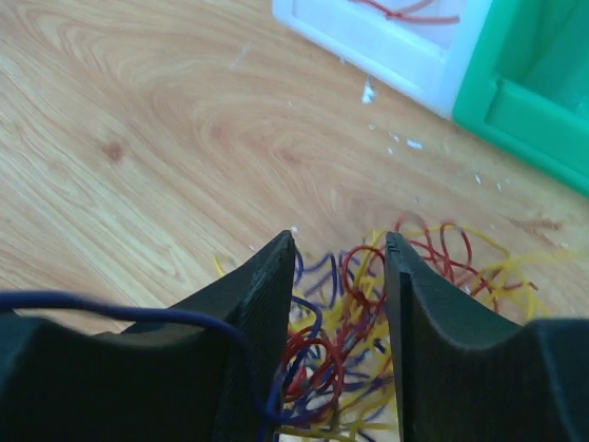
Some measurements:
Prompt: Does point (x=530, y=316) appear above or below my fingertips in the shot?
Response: below

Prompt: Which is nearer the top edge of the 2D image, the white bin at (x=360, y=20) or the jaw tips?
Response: the white bin at (x=360, y=20)

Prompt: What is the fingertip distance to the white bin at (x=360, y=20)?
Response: ~0.123 m

